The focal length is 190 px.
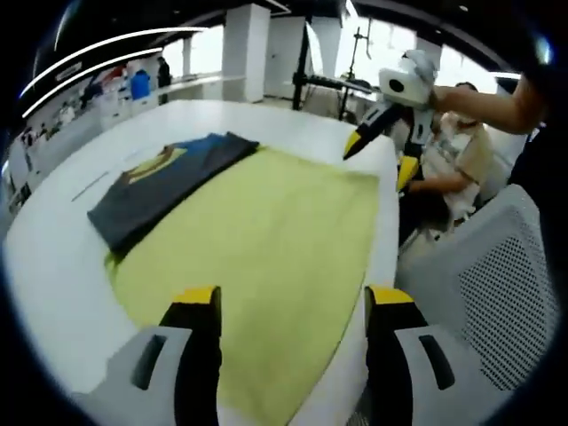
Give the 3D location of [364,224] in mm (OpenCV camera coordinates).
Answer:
(94, 19, 230)

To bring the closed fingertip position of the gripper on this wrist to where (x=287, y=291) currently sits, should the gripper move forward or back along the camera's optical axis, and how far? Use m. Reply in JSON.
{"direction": "forward", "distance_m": 0.034}

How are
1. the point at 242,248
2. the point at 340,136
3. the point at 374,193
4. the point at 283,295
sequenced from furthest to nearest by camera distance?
the point at 340,136
the point at 374,193
the point at 242,248
the point at 283,295

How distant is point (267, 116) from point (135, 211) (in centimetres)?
47.0

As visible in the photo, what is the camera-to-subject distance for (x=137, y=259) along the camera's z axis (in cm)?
15.2

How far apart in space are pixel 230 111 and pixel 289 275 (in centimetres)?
60.9

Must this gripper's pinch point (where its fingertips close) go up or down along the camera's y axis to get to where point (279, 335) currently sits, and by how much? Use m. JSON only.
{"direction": "down", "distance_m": 0.051}

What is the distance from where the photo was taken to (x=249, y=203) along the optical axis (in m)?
0.24

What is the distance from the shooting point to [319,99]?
1.81 m

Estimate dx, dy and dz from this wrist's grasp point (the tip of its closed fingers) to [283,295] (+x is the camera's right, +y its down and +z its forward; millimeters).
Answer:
(-5, 26, 31)

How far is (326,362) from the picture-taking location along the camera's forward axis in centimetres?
11.2

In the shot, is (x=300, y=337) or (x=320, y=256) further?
(x=320, y=256)

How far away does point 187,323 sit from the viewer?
65 millimetres

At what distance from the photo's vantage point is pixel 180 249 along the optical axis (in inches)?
6.85

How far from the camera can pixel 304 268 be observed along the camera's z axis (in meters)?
0.18

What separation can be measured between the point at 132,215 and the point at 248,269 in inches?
7.47

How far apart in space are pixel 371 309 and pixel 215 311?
0.08m

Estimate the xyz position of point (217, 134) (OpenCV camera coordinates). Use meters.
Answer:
(-0.168, -0.171, 0.382)

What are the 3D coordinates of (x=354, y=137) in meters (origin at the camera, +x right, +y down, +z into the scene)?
(0.099, -0.115, 0.271)

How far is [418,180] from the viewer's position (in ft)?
2.73

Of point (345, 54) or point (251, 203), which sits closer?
point (251, 203)

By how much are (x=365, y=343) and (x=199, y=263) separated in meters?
0.17

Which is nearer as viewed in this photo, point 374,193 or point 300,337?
point 300,337

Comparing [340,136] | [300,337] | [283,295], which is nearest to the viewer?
[300,337]

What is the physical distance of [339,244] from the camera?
203mm

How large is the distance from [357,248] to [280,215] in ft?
0.33

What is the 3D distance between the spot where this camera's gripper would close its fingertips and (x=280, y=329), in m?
0.05
